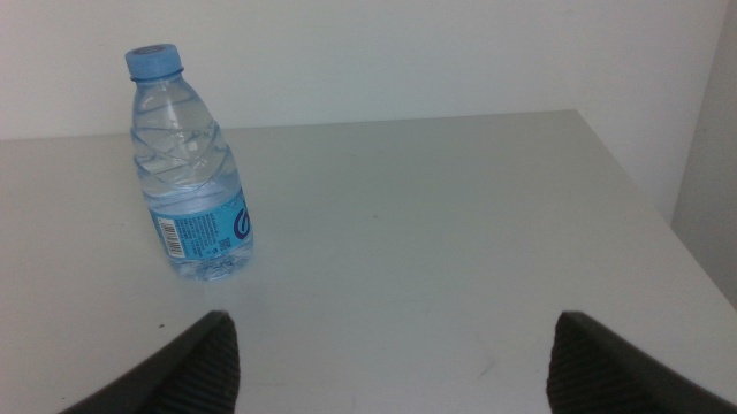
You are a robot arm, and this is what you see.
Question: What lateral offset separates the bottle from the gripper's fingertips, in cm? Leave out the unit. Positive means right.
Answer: -12.7

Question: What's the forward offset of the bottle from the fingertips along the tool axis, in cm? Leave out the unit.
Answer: 22.6

